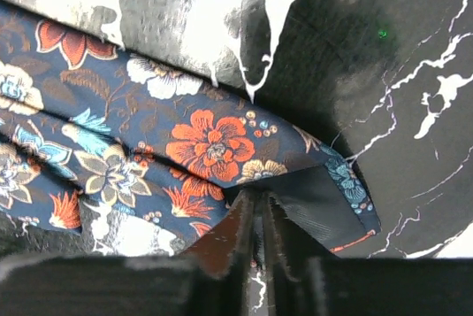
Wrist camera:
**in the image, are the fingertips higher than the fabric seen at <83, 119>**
nope

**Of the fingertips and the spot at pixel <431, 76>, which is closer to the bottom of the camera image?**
the fingertips

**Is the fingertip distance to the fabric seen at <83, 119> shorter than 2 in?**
nope

